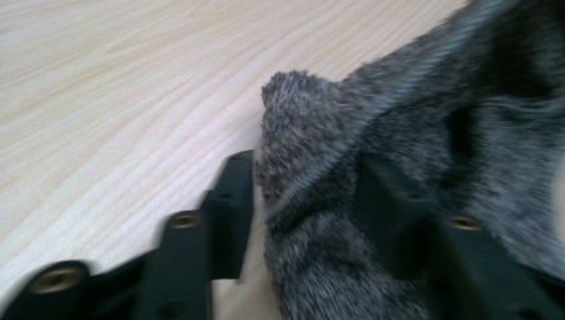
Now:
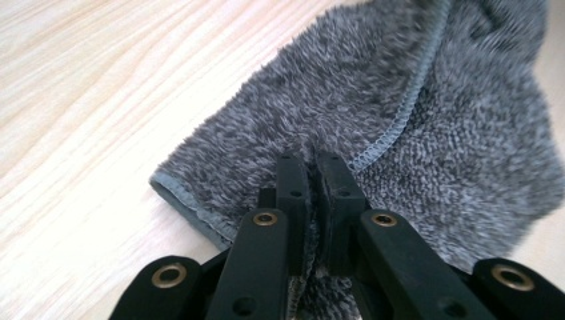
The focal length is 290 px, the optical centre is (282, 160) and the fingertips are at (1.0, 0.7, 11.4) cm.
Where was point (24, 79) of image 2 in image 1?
[12, 148]
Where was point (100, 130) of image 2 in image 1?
[95, 210]
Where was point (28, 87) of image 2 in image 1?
[17, 157]
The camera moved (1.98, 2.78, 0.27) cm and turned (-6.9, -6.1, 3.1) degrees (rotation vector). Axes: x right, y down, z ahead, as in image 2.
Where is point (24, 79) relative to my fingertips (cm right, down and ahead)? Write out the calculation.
Match in image 1: (12, 148)
Lens distortion: small
Corrected for the turn = (12, 148) rotated by (6.9, 6.1, -3.1) degrees = (61, 128)
Disparity in y = 128 - 79 = 49 px
Pixels from centre = 128 - 160 = -32 px
Depth = (focal length * move down - pixels from centre * move ahead) / disparity = (290 * 2.78 - (-32) * 0.27) / 49 = (806.2 - (-8.64)) / 49 = 814.84 / 49 = 16.6 cm
Right of the camera = (x - centre x) * depth / focal length = (24 - 282) * 16.6 / 290 = -14.8 cm
Down from the camera = (y - centre y) * depth / focal length = (79 - 160) * 16.6 / 290 = -4.6 cm
Offset = (right, down, depth) - fingertips = (-14.8, -4.6, 16.6) - (1.0, 0.7, 11.4) = (-15.8, -5.3, 5.2) cm
Between the fingers? no
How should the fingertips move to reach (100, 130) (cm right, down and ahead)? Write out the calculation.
Match in image 1: (95, 210)
Lens distortion: small
Corrected for the turn = (95, 210) rotated by (6.9, 6.1, -3.1) degrees = (140, 181)
Disparity in y = 181 - 130 = 51 px
Pixels from centre = 181 - 160 = 21 px
Depth = (focal length * move down - pixels from centre * move ahead) / disparity = (290 * 2.78 - 21 * 0.27) / 51 = (806.2 - 5.67) / 51 = 800.53 / 51 = 15.7 cm
Right of the camera = (x - centre x) * depth / focal length = (100 - 282) * 15.7 / 290 = -9.9 cm
Down from the camera = (y - centre y) * depth / focal length = (130 - 160) * 15.7 / 290 = -1.6 cm
Offset = (right, down, depth) - fingertips = (-9.9, -1.6, 15.7) - (1.0, 0.7, 11.4) = (-10.9, -2.3, 4.3) cm
Between the fingers? no
